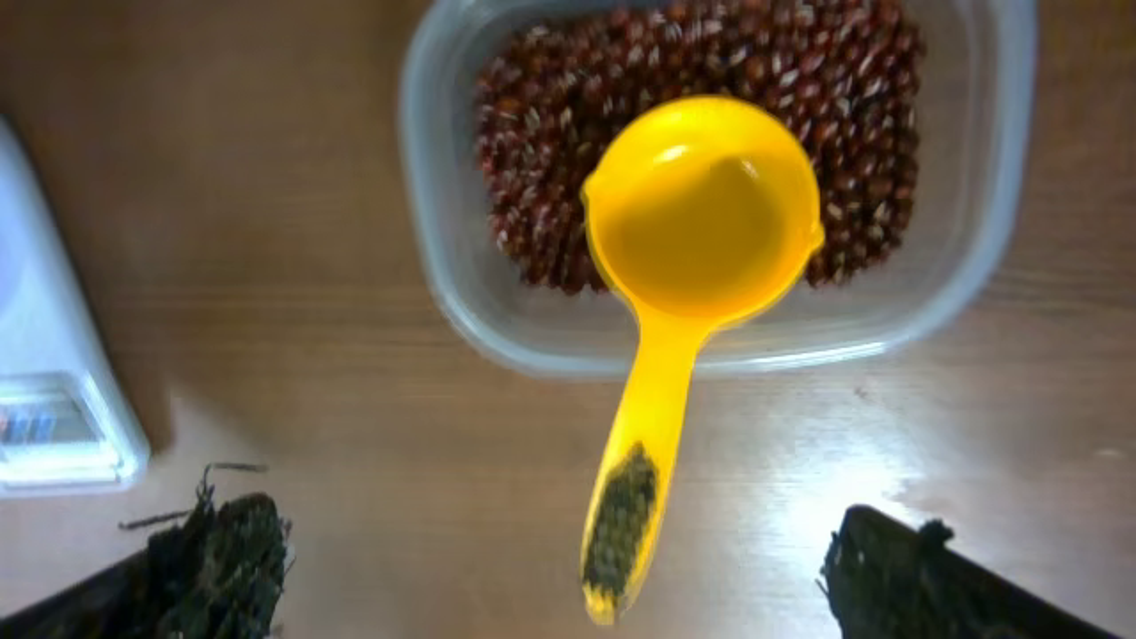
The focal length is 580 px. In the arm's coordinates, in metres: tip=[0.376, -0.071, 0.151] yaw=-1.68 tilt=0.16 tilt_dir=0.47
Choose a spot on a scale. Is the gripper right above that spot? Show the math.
Scale: at (73, 441)
Spot straight below the gripper: (589, 351)
Error right in the image ~ -0.256 m
Error up in the image ~ -0.079 m
Image right, in the arm's axes = (cos(yaw), sin(yaw)) = (cos(-1.68), sin(-1.68)) = (-0.109, -0.994)
Image up, in the arm's axes = (-sin(yaw), cos(yaw)) = (0.994, -0.109)
Move = error right * image right + error up * image up = -0.256 * (-0.109, -0.994) + (-0.079) * (0.994, -0.109) = (-0.051, 0.263) m
Goal = tip + move = (0.376, -0.071) + (-0.051, 0.263) = (0.325, 0.192) m
Distance to move = sqrt((-0.051)**2 + 0.263**2) = 0.268 m
Lined up (within 0.02 m)? 0.268 >= 0.02, so no
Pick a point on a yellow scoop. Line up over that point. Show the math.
Yellow scoop: at (700, 187)
Spot straight below the gripper: (589, 351)
Error right in the image ~ 0.031 m
Error up in the image ~ 0.050 m
Image right, in the arm's axes = (cos(yaw), sin(yaw)) = (cos(-1.68), sin(-1.68)) = (-0.109, -0.994)
Image up, in the arm's axes = (-sin(yaw), cos(yaw)) = (0.994, -0.109)
Move = error right * image right + error up * image up = 0.031 * (-0.109, -0.994) + 0.050 * (0.994, -0.109) = (0.046, -0.036) m
Goal = tip + move = (0.376, -0.071) + (0.046, -0.036) = (0.422, -0.107) m
Distance to move = sqrt(0.046**2 + (-0.036)**2) = 0.058 m
Lined up already (within 0.02 m)? 0.058 >= 0.02, so no
